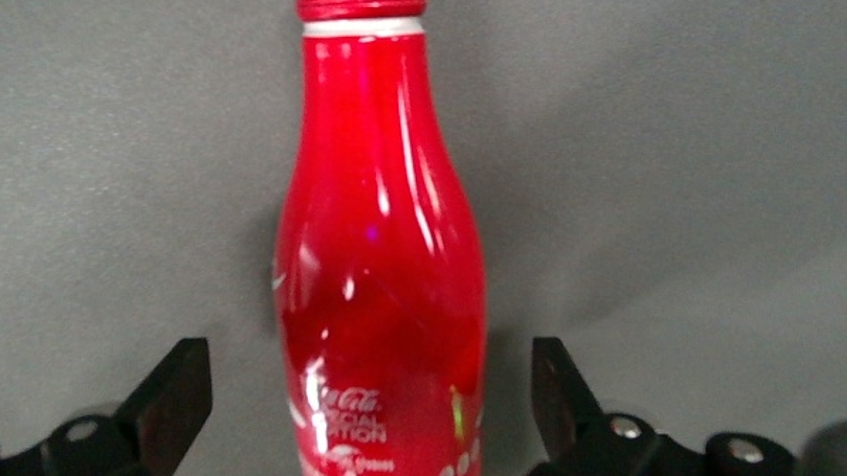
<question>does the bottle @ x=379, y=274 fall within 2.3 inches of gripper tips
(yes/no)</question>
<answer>Yes</answer>
